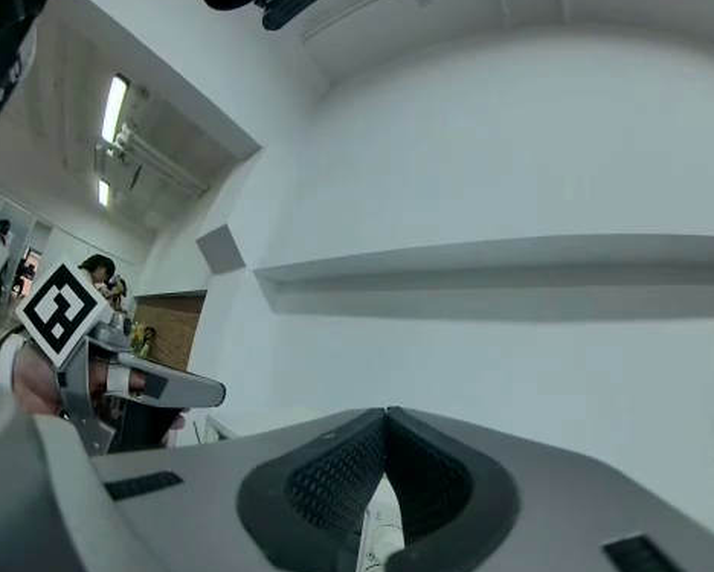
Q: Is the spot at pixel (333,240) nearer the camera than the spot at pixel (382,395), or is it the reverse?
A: The spot at pixel (382,395).
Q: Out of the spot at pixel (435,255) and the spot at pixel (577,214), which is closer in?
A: The spot at pixel (577,214).
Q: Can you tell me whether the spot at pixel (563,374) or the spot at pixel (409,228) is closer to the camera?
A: The spot at pixel (563,374).
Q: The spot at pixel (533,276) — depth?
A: ~50.2 cm.
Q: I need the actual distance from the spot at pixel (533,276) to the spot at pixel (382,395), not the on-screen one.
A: ~53.5 cm.
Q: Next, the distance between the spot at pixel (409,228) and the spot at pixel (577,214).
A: ~41.1 cm.
